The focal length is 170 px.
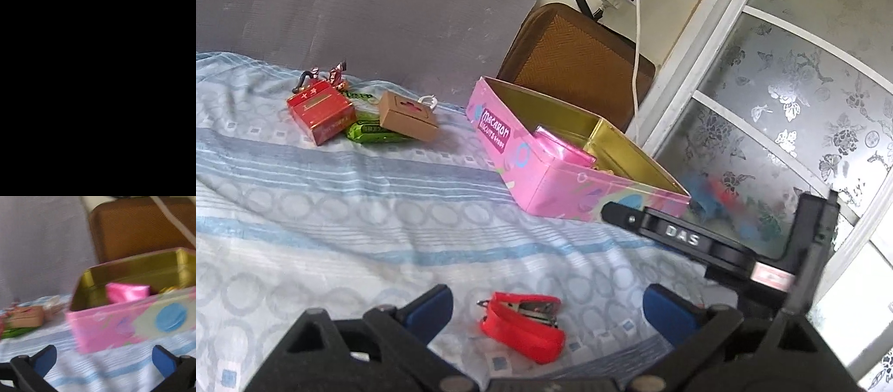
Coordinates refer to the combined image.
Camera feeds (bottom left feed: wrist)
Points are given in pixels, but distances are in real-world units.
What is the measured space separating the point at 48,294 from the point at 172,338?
0.442 metres

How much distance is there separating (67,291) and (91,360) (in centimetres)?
35.0

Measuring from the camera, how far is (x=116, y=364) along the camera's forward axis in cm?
22.5

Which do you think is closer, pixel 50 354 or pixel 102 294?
pixel 50 354

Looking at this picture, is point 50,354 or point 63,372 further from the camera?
point 63,372

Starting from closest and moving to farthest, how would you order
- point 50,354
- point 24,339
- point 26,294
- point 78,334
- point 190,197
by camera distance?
point 50,354 < point 78,334 < point 24,339 < point 190,197 < point 26,294

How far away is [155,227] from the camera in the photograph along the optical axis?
0.467 meters

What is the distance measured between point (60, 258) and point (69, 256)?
0.096 ft

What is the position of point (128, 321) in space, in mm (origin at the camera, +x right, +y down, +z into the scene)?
(43, 38, 236)

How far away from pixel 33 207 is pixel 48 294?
0.299m

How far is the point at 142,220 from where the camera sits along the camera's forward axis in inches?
18.12

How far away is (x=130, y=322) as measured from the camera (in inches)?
9.31

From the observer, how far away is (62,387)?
0.205 meters

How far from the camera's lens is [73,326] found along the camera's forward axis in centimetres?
24.9

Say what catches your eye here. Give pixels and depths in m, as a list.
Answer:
- pink packet (126, 292): 0.347 m

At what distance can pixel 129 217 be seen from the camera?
458 millimetres

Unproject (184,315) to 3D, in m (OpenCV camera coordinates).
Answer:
(0.126, 0.029, 0.227)

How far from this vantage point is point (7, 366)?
0.079m
